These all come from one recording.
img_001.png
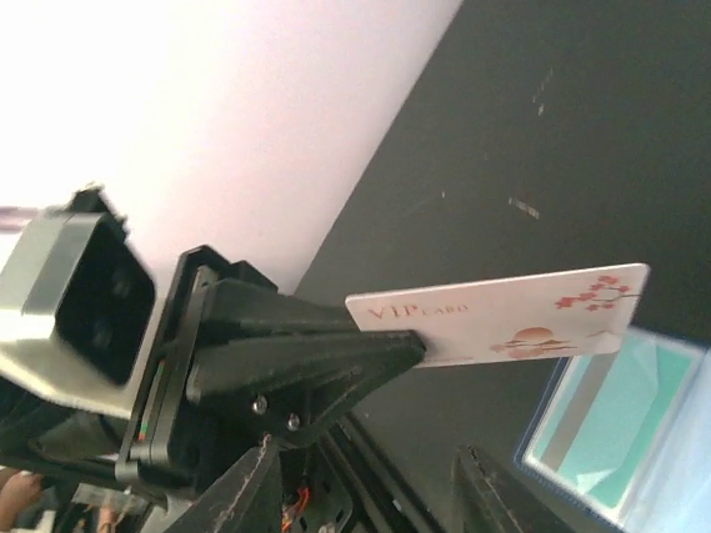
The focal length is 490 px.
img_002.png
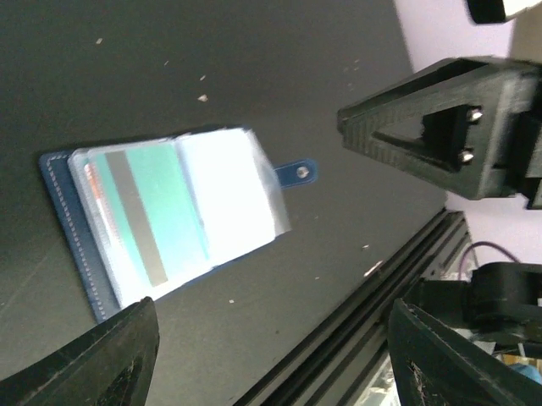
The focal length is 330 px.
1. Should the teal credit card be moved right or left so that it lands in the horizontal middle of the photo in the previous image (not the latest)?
left
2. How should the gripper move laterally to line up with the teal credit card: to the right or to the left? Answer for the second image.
left
